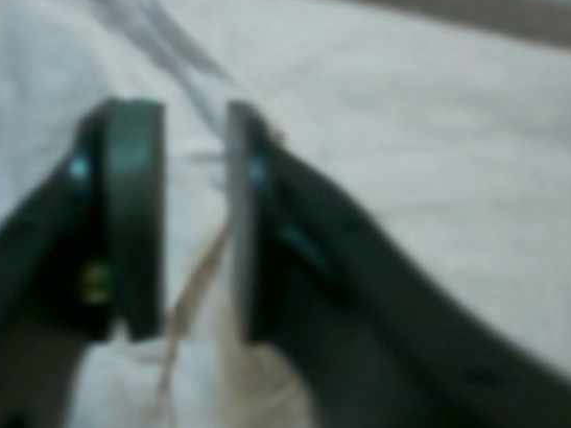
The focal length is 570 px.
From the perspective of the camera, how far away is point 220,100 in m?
0.171

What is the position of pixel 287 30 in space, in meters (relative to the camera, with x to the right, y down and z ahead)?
(0.000, -0.055, 0.172)

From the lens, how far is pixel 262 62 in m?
0.171

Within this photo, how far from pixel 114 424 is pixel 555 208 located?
0.144 m

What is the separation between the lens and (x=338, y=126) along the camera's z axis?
0.568 ft

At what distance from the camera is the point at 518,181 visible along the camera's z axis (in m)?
0.173

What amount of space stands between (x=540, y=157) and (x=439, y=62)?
0.126 feet

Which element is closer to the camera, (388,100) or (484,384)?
(484,384)

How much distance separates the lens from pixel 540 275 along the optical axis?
174 millimetres

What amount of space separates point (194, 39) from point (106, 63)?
0.093ft

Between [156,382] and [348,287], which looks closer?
[348,287]

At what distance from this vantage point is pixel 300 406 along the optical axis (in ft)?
0.588

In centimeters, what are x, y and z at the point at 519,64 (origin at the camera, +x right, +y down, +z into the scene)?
(6.4, -4.3, 17.1)

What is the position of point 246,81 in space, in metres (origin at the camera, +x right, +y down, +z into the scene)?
(-0.012, -0.040, 0.171)

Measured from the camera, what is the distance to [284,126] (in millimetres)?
173

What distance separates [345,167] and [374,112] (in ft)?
0.060

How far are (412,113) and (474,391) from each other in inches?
4.89

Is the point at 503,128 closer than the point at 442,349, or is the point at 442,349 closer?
the point at 442,349

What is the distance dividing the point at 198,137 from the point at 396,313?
0.114 m

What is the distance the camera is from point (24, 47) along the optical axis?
0.170 metres

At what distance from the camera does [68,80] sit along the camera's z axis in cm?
17.0
